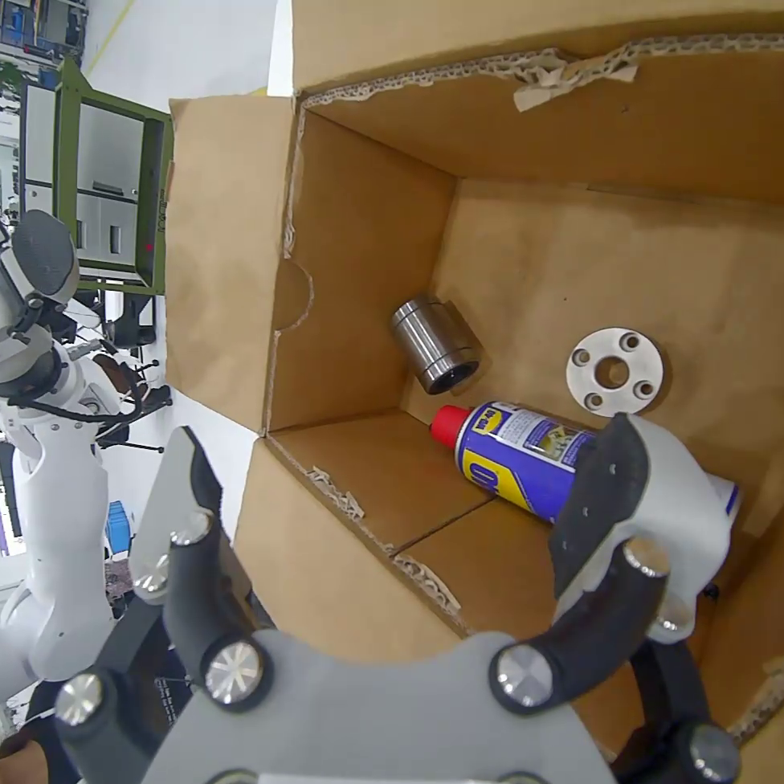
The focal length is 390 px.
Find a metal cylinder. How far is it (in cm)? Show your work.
Pixel: (434, 343)
Edges: (405, 303), (458, 382)
Size in the image = √((458 - 405)² + (382 - 303)²) = 95 px
Physical size ≈ 8.1 cm
Depth = focal length × physical size / size in the image = 390 × 8.1 / 95 = 33.3 cm
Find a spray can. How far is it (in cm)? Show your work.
Pixel: (516, 451)
Edges: (486, 489), (523, 408)
Size in the image = √((523 - 486)² + (489 - 408)²) = 89 px
Physical size ≈ 6.2 cm
Depth = focal length × physical size / size in the image = 390 × 6.2 / 89 = 27.2 cm
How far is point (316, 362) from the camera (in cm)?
32.4
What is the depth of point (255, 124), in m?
0.24
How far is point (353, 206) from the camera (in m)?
0.28
